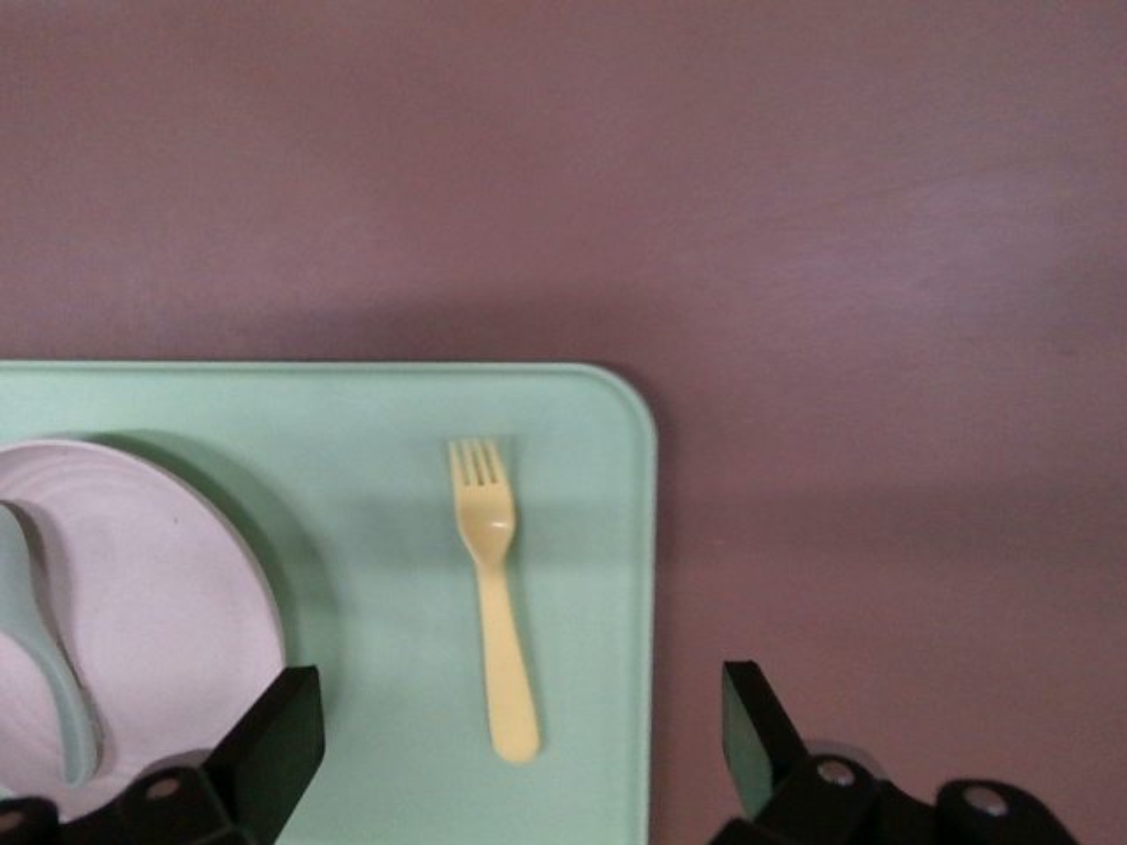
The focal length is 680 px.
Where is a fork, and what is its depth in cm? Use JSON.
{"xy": [495, 590], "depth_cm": 30.4}
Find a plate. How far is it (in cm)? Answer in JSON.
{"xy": [141, 597], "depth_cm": 33.0}
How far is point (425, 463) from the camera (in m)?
0.303
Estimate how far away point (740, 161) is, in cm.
26.6
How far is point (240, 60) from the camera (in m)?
0.285
